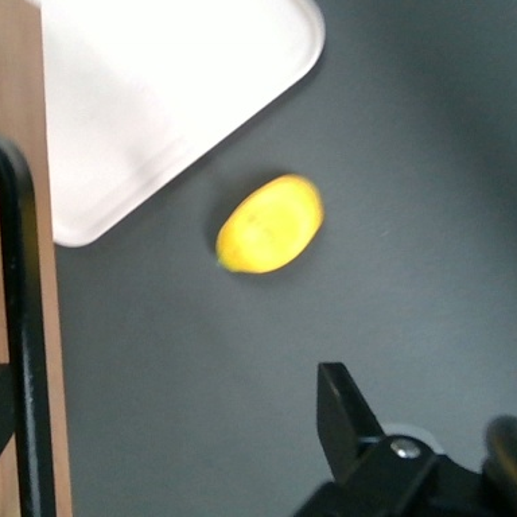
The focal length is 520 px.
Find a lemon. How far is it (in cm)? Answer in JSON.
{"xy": [268, 222], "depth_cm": 36.7}
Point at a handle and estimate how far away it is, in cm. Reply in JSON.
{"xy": [18, 315], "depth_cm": 15.5}
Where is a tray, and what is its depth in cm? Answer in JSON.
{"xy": [146, 46], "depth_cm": 40.3}
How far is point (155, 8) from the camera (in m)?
0.399
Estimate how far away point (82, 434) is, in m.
0.451
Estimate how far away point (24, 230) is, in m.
0.159
